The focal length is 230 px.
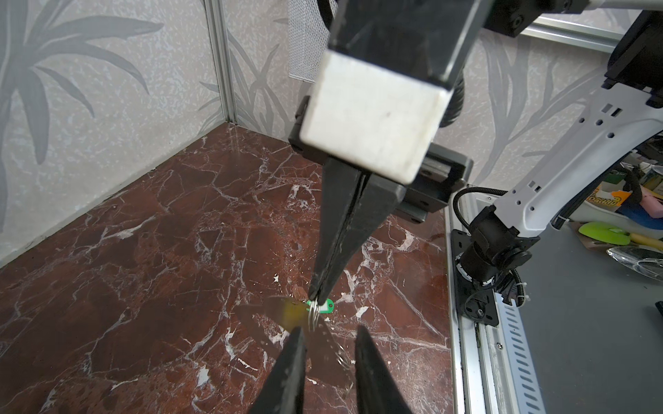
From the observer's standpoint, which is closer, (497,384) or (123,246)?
(497,384)

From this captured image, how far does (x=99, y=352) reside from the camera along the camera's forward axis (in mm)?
309

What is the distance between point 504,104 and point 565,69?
0.112 meters

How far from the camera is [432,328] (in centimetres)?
39.6

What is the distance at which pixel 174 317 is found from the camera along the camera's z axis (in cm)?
35.0

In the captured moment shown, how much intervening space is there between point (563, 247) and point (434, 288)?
0.398 m

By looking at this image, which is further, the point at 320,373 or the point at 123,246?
the point at 123,246

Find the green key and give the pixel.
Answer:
(328,306)

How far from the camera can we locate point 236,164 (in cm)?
61.8

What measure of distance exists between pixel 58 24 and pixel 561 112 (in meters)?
0.997

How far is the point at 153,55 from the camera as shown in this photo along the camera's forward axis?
530 mm

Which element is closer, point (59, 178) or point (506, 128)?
point (59, 178)

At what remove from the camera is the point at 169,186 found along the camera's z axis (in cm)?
52.9

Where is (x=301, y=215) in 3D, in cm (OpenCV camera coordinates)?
(-6.6, 2.0, 52.5)

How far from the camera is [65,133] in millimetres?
423

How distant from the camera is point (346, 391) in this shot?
319 mm

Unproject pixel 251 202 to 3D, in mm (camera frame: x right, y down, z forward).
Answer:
(-181, -8, 532)

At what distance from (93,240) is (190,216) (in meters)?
0.155
